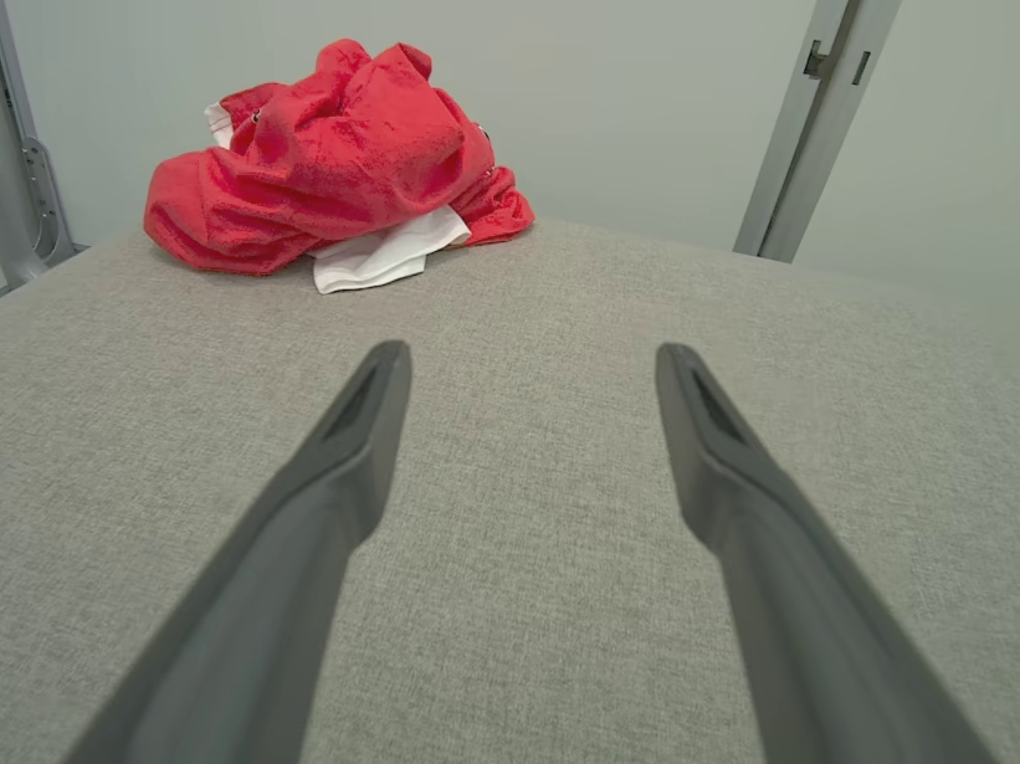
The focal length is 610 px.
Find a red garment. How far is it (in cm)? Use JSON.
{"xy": [360, 148], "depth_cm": 31.6}
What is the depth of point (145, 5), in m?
0.717
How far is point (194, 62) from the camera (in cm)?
74.6
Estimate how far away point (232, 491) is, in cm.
22.6
